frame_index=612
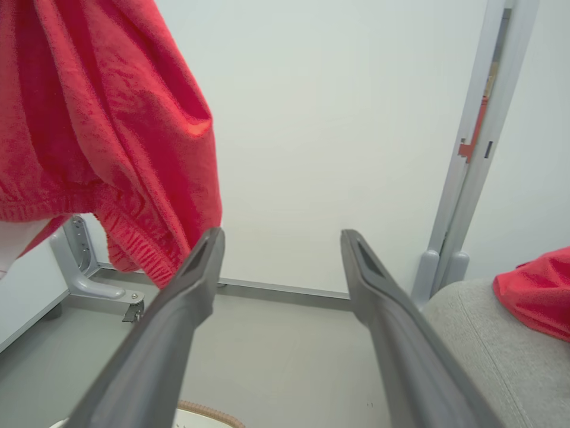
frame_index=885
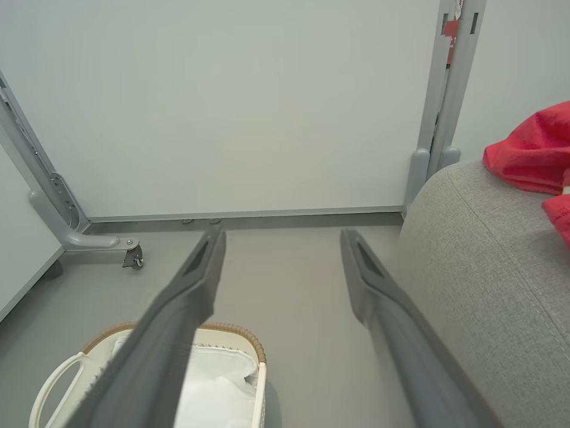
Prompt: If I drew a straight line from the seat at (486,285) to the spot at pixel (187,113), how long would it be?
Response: Straight line: 25.4 inches.

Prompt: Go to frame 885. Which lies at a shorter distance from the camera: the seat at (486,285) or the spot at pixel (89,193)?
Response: Going with the seat at (486,285).

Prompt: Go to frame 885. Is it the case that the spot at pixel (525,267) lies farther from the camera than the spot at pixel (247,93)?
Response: No

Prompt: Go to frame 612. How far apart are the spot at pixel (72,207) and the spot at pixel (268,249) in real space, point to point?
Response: About 24.7 inches.

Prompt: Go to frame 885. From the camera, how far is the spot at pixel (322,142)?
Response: About 27.4 inches.

